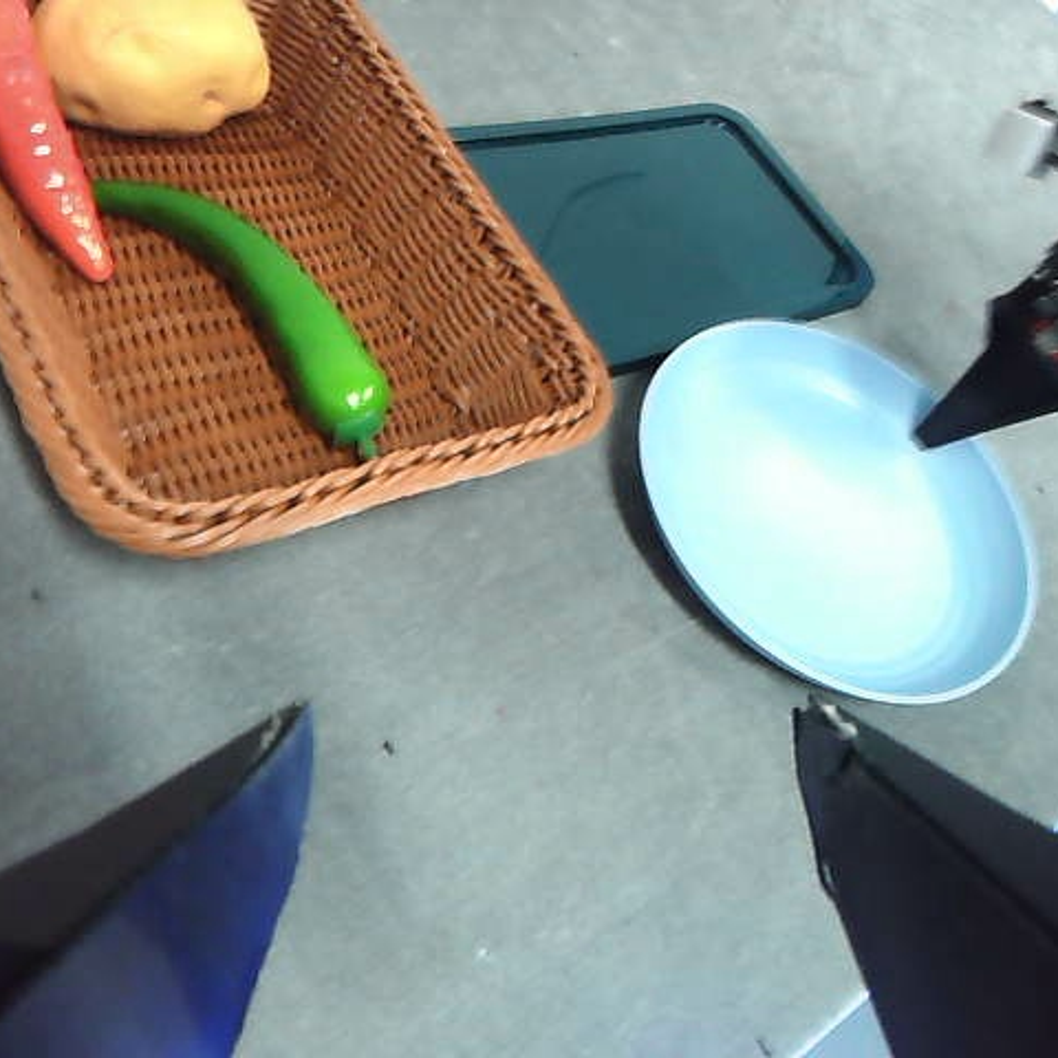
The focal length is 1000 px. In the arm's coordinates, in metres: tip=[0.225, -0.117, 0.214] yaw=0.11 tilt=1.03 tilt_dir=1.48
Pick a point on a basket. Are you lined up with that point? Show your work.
Basket: at (501, 430)
Going straight down, the gripper lands at: (337, 1024)
Error right in the picture: about 0.023 m
Error up in the picture: about 0.174 m
Picture right, in the arm's axes = (cos(yaw), sin(yaw)) = (cos(0.11), sin(0.11)) = (0.994, 0.110)
Picture up, in the arm's axes = (-sin(yaw), cos(yaw)) = (-0.110, 0.994)
Move = error right * picture right + error up * picture up = 0.023 * (0.994, 0.110) + 0.174 * (-0.110, 0.994) = (0.004, 0.175) m
Target = tip + move = (0.225, -0.117) + (0.004, 0.175) = (0.229, 0.058) m
Length of the move = sqrt(0.004^2 + 0.175^2) = 0.175 m
Lined up (within 0.02 m)? 0.175 >= 0.02, so no
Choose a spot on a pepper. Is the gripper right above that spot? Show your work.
Pepper: at (267, 298)
Going straight down, the gripper lands at: (337, 1024)
Error right in the picture: about -0.063 m
Error up in the picture: about 0.232 m
Picture right, in the arm's axes = (cos(yaw), sin(yaw)) = (cos(0.11), sin(0.11)) = (0.994, 0.110)
Picture up, in the arm's axes = (-sin(yaw), cos(yaw)) = (-0.110, 0.994)
Move = error right * picture right + error up * picture up = -0.063 * (0.994, 0.110) + 0.232 * (-0.110, 0.994) = (-0.088, 0.224) m
Target = tip + move = (0.225, -0.117) + (-0.088, 0.224) = (0.137, 0.107) m
Length of the move = sqrt((-0.088)^2 + 0.224^2) = 0.241 m
Lined up (within 0.02 m)? 0.241 >= 0.02, so no
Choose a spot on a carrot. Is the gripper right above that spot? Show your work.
Carrot: at (16, 122)
Going straight down, the gripper lands at: (337, 1024)
Error right in the picture: about -0.157 m
Error up in the picture: about 0.270 m
Picture right, in the arm's axes = (cos(yaw), sin(yaw)) = (cos(0.11), sin(0.11)) = (0.994, 0.110)
Picture up, in the arm's axes = (-sin(yaw), cos(yaw)) = (-0.110, 0.994)
Move = error right * picture right + error up * picture up = -0.157 * (0.994, 0.110) + 0.270 * (-0.110, 0.994) = (-0.186, 0.251) m
Target = tip + move = (0.225, -0.117) + (-0.186, 0.251) = (0.039, 0.134) m
Length of the move = sqrt((-0.186)^2 + 0.251^2) = 0.312 m
Lined up (within 0.02 m)? 0.312 >= 0.02, so no
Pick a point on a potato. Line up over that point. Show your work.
Potato: at (153, 58)
Going straight down, the gripper lands at: (337, 1024)
Error right in the picture: about -0.122 m
Error up in the picture: about 0.318 m
Picture right, in the arm's axes = (cos(yaw), sin(yaw)) = (cos(0.11), sin(0.11)) = (0.994, 0.110)
Picture up, in the arm's axes = (-sin(yaw), cos(yaw)) = (-0.110, 0.994)
Move = error right * picture right + error up * picture up = -0.122 * (0.994, 0.110) + 0.318 * (-0.110, 0.994) = (-0.156, 0.303) m
Target = tip + move = (0.225, -0.117) + (-0.156, 0.303) = (0.069, 0.186) m
Length of the move = sqrt((-0.156)^2 + 0.303^2) = 0.341 m
Lined up before the move (within 0.02 m)? 0.341 >= 0.02, so no
